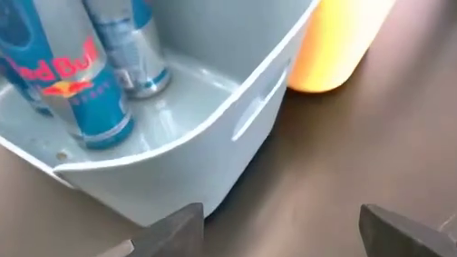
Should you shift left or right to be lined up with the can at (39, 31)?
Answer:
left
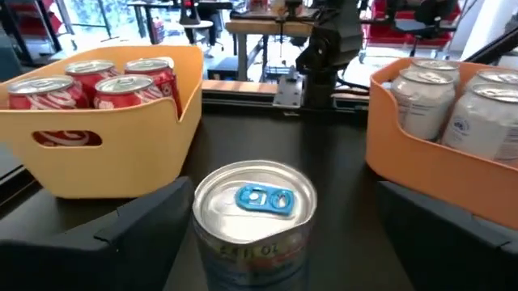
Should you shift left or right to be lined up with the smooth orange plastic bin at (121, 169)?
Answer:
left
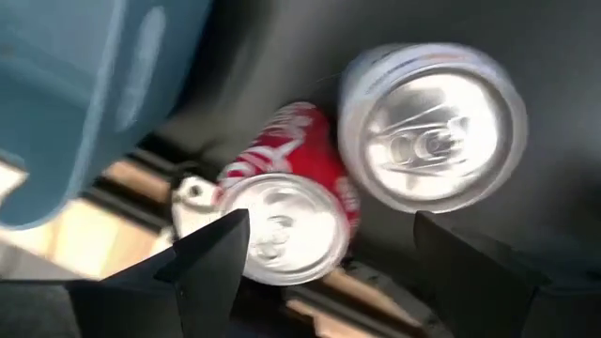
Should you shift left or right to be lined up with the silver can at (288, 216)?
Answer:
left
